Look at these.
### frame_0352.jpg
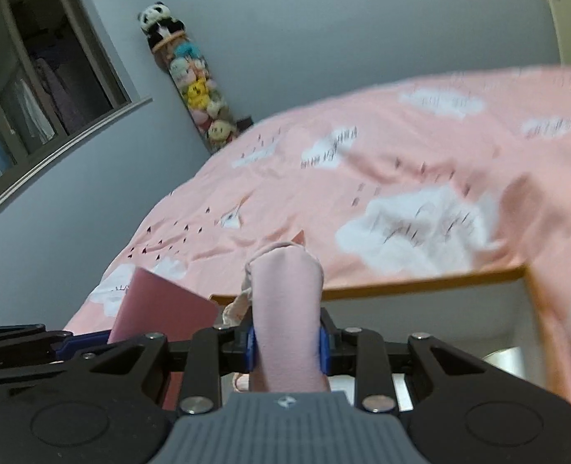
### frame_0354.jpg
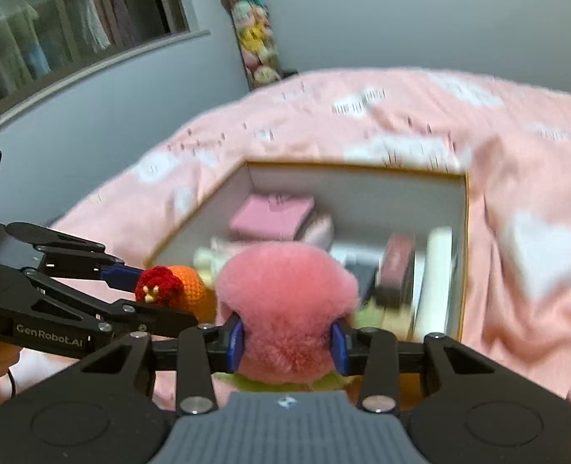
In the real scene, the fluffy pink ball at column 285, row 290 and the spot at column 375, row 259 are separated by 281 millimetres, point to point.
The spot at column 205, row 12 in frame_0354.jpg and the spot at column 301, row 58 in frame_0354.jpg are 788 millimetres apart.
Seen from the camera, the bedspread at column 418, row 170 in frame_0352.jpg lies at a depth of 514 millimetres.
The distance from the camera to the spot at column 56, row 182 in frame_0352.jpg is 1162 millimetres.
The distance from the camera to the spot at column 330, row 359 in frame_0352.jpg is 94 millimetres.
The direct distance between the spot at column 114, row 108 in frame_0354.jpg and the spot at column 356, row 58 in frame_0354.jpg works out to 1577 millimetres.
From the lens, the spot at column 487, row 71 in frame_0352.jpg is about 1428 millimetres away.
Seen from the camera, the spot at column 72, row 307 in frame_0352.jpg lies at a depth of 1152 millimetres.
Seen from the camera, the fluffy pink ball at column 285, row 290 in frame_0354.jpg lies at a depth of 123 millimetres.
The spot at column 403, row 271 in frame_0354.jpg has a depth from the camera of 253 millimetres.
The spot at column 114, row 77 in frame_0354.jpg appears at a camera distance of 1297 millimetres.
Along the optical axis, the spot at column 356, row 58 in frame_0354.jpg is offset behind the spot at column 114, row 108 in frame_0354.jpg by 547 millimetres.
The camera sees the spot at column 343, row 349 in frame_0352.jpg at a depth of 96 millimetres.
